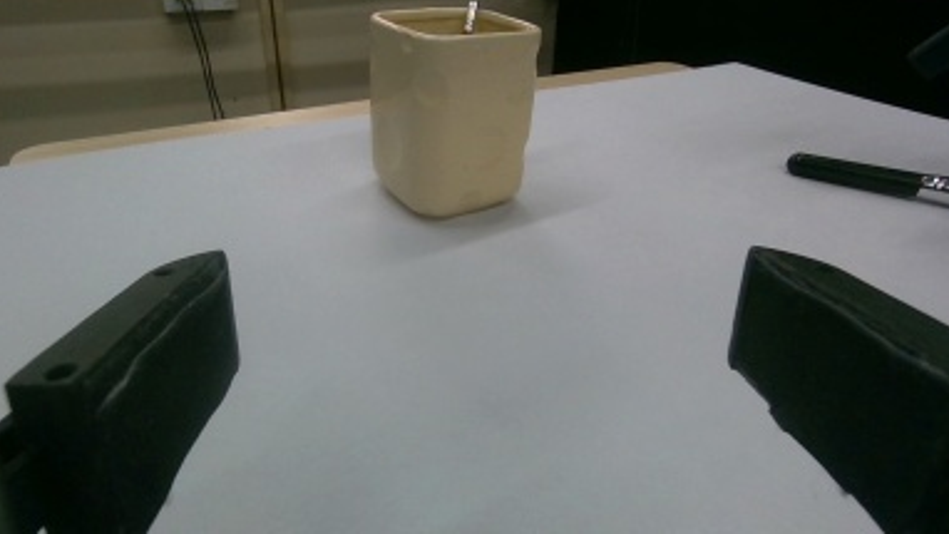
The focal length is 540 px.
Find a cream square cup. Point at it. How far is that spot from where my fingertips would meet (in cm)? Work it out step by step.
Where the fingertips would meet: at (476, 271), depth: about 11.4 cm
Cream square cup: at (453, 80), depth: about 27.9 cm
Forward = object depth - fingertip depth = 27.9 - 11.4 = 16.5 cm
Right of the fingertips: about 0.2 cm
Down from the fingertips: about -8.8 cm
Straight-line distance = sqrt(forward^2 + right^2 + down^2) = sqrt(16.5^2 + 0.2^2 + (-8.8)^2) = 18.7 cm
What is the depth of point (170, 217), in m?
0.325
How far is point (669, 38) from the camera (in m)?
1.400
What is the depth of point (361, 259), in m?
0.293
